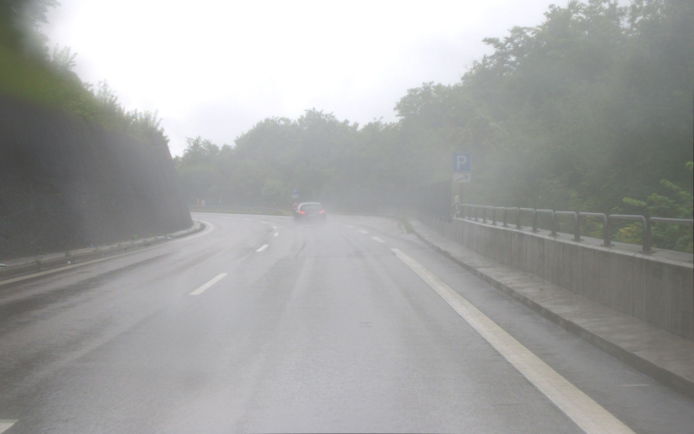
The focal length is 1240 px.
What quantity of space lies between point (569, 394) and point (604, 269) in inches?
259

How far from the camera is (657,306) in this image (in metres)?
13.1

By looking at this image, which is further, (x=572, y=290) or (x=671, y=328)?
(x=572, y=290)

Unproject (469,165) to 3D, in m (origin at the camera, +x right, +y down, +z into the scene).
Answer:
(3.88, -1.46, 38.59)

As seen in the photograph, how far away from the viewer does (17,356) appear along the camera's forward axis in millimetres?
12181

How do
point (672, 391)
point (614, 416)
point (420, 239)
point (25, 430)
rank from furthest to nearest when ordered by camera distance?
point (420, 239) → point (672, 391) → point (614, 416) → point (25, 430)

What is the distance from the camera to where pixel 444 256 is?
38.7m

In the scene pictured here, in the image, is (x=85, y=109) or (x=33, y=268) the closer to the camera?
(x=33, y=268)

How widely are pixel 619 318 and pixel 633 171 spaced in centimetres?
2104

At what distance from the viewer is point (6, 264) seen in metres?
25.6

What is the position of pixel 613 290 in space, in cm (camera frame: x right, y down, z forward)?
(336, 96, 1544)

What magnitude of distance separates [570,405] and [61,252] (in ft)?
86.6

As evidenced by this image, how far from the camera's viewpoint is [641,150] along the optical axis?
34558 millimetres

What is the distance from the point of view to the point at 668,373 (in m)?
10.1

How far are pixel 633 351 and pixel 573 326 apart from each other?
9.67 feet

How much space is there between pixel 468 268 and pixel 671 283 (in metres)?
25.6

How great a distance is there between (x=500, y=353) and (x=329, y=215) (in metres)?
33.4

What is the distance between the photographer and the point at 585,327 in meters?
13.5

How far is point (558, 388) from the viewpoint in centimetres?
997

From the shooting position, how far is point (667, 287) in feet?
41.8

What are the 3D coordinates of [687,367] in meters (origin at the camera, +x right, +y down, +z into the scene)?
(2.83, 1.27, 10.22)

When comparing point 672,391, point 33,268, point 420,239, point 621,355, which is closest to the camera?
point 672,391

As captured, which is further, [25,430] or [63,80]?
[63,80]
